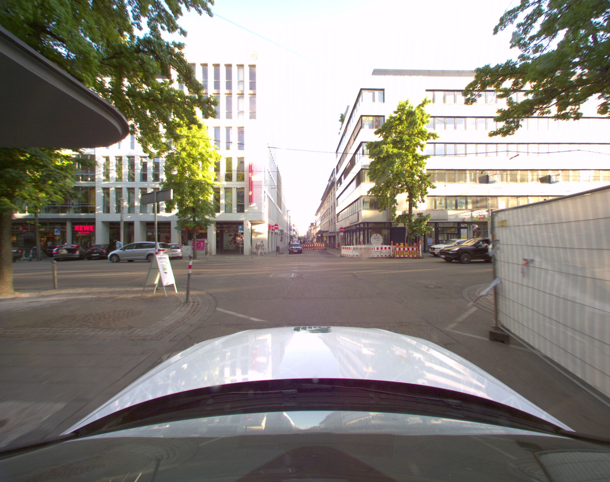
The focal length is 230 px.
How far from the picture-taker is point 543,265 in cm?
272

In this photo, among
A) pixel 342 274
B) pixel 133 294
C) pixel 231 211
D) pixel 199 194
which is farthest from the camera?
pixel 231 211

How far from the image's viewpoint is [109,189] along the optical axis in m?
24.9

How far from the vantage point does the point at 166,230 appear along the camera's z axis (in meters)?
25.8

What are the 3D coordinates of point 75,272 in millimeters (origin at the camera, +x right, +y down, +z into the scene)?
(-12678, 1771, 12364)

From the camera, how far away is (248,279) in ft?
31.2

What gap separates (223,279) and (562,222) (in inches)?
384

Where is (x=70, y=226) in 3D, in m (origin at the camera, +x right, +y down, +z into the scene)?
(-26.60, -1.43, 25.38)

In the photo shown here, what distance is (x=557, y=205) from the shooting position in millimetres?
2373

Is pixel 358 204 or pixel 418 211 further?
pixel 358 204

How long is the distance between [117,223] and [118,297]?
2727cm

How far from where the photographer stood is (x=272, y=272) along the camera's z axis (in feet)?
38.3

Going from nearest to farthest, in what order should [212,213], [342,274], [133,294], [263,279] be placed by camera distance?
[133,294] < [263,279] < [342,274] < [212,213]

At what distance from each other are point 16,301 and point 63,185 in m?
3.35

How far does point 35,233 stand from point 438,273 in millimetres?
48087

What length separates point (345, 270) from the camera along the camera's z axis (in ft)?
40.3

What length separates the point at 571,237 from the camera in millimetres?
2233

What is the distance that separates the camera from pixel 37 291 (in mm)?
7736

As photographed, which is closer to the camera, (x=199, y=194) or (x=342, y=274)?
(x=342, y=274)

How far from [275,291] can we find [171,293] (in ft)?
10.6

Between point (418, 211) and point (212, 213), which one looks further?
point (418, 211)

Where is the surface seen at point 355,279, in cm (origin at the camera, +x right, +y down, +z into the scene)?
(192, 161, 950)

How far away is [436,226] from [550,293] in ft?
89.4
